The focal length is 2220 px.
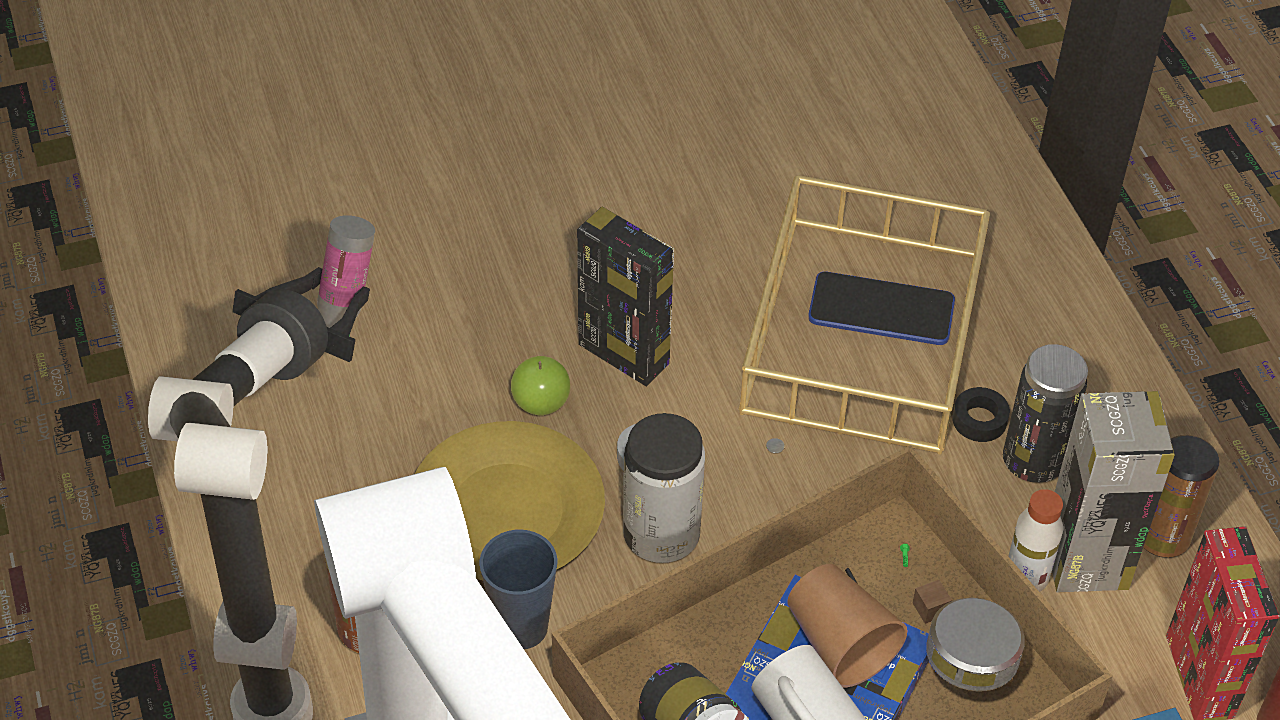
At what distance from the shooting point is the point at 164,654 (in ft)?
10.349

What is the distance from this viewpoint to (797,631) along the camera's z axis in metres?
2.040

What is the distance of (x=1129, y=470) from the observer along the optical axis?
196.3cm

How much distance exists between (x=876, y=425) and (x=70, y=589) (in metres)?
1.474

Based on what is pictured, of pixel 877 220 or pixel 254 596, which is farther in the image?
pixel 877 220

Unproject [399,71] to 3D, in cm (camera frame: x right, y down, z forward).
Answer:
(-27.6, -33.1, 254.7)

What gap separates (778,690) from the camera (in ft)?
6.330

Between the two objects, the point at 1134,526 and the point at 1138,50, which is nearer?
the point at 1134,526

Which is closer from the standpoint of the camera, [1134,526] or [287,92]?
[1134,526]

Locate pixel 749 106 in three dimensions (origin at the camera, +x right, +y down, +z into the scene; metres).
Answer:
(0.124, -0.287, 2.519)

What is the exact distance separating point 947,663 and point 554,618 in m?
0.371

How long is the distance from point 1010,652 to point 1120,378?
1.366 feet

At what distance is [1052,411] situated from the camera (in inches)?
82.59

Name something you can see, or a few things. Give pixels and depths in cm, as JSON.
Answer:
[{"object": "block", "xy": [930, 599], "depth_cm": 207.3}]

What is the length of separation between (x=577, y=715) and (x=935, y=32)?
3.276 feet

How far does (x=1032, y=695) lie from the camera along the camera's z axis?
6.689 feet

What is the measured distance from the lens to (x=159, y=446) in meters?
2.206

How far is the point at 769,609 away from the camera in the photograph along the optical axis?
209.3 cm
